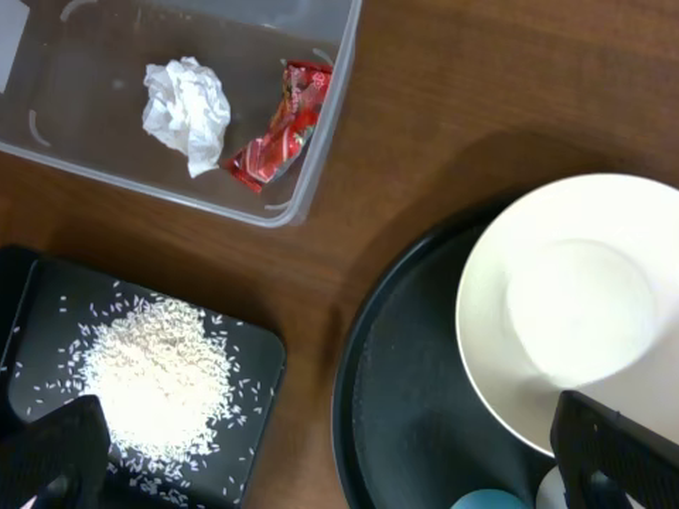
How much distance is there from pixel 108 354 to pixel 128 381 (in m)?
0.030

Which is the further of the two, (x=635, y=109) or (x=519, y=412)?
(x=635, y=109)

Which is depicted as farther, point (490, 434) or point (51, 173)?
point (51, 173)

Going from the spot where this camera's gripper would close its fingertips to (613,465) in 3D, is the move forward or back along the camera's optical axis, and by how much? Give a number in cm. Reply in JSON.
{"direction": "back", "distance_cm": 1.9}

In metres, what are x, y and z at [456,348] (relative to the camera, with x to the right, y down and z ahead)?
(0.094, 0.076, 0.373)

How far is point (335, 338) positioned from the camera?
385 millimetres

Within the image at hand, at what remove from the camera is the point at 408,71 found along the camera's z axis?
1.292ft

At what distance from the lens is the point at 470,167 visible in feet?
1.258

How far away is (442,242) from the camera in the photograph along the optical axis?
14.79 inches

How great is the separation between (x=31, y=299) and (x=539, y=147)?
1.517 ft

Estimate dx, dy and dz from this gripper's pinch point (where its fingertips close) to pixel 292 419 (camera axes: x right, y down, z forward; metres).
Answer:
(-0.038, 0.104, 0.289)

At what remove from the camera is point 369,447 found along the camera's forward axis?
0.374 m

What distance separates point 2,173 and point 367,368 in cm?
38.3

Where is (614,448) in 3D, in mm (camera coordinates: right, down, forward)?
(46, 32, 76)

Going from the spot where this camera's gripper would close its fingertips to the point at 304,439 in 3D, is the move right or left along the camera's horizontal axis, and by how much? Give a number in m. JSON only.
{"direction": "left", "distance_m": 0.027}

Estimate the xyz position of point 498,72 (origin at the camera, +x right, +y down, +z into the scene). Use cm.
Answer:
(13.4, -15.3, 38.6)

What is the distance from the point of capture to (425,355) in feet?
1.228

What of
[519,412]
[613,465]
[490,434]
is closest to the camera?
[613,465]

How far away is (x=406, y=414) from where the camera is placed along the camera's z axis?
1.223ft

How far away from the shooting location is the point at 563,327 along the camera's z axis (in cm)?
36.3

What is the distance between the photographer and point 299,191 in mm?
297

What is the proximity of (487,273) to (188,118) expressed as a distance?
26.1 centimetres

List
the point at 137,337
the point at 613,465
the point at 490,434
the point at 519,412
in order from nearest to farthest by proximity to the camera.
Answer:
the point at 613,465
the point at 519,412
the point at 490,434
the point at 137,337

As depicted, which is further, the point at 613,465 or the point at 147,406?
the point at 147,406

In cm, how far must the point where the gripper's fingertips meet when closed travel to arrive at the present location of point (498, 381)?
28.0

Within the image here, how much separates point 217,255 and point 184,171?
0.080 metres

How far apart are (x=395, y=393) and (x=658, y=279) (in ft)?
0.731
